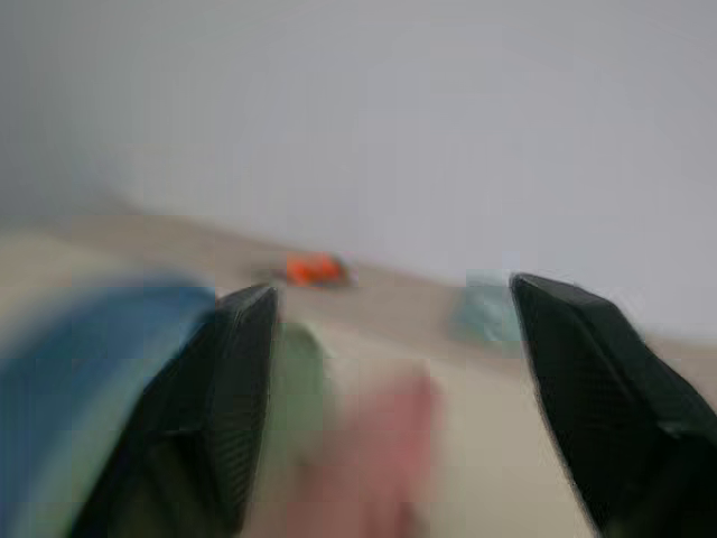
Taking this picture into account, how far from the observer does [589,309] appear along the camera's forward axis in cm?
7.3

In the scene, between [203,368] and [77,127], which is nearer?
[203,368]

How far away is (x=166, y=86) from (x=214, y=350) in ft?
2.728

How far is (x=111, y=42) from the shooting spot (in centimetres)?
77.3

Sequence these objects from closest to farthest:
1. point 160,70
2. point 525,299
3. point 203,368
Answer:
point 203,368 < point 525,299 < point 160,70

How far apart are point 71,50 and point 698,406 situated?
102.3cm

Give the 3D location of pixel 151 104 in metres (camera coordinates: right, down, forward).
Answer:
(-0.359, -0.294, 0.785)

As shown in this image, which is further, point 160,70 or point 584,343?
point 160,70

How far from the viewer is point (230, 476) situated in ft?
0.217

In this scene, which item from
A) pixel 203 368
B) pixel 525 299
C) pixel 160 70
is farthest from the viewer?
pixel 160 70

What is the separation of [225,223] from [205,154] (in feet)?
0.418

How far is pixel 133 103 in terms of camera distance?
2.613 feet

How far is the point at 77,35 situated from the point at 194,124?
0.911 feet

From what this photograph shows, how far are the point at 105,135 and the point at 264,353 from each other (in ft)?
3.021

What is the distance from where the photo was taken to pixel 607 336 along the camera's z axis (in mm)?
67

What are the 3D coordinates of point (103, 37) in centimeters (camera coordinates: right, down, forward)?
(-44.1, -41.0, 77.4)

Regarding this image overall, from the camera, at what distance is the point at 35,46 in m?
0.821

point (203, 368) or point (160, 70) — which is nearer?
point (203, 368)

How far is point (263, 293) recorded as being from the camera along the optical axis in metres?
0.092

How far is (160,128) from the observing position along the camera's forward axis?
2.604 ft

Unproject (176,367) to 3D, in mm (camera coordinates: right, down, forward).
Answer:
(-26, 14, 65)

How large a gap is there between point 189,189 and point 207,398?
822 mm

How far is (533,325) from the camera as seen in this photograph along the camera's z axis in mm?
89
